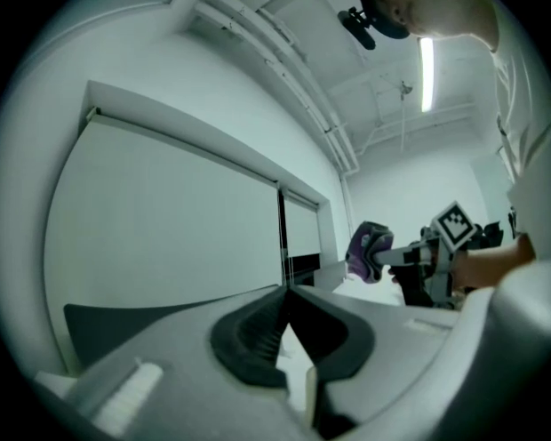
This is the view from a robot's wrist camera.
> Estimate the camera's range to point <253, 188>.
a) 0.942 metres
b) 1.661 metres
a
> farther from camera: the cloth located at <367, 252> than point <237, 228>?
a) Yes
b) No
b
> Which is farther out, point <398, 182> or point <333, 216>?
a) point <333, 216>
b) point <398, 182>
b
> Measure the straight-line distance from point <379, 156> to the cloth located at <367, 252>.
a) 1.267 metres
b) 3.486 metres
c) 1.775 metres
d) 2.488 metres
b
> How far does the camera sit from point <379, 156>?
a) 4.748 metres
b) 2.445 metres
b
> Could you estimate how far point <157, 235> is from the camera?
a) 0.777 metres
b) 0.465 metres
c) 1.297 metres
b
